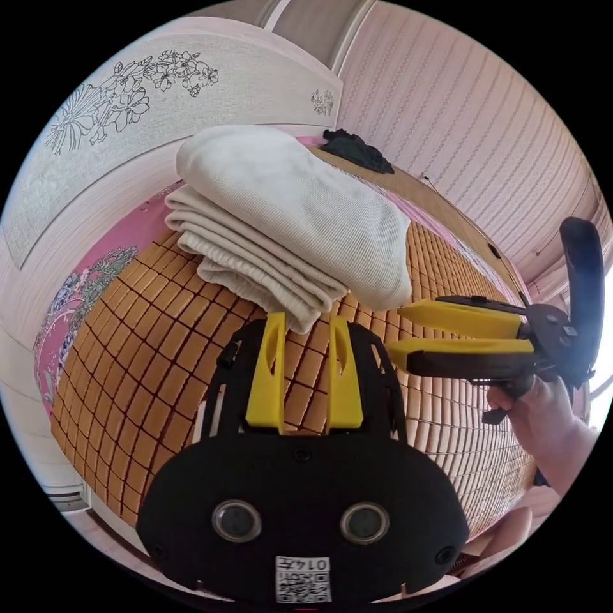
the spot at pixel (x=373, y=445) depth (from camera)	1.8 inches
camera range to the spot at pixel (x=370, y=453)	1.7 inches
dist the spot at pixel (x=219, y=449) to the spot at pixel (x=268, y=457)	0.6 inches
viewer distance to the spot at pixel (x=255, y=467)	1.6 inches
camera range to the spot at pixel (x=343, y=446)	1.9 inches
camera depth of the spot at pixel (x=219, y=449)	1.7 inches
